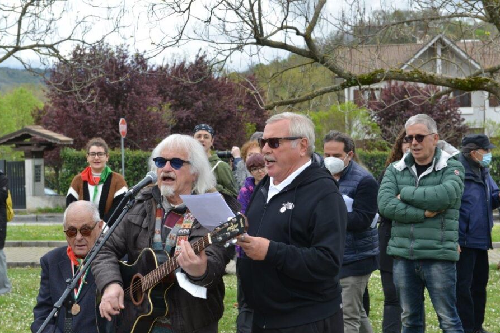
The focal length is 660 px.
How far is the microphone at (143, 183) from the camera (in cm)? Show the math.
Edges: (129, 198), (156, 173)
Real size across the line of sight ≈ 22.5 cm
Size in pixels = √((156 - 129)² + (198 - 173)²) = 37 px
Depth = focal length × real size / size in pixels = 660 × 22.5 / 37 = 401.4 cm
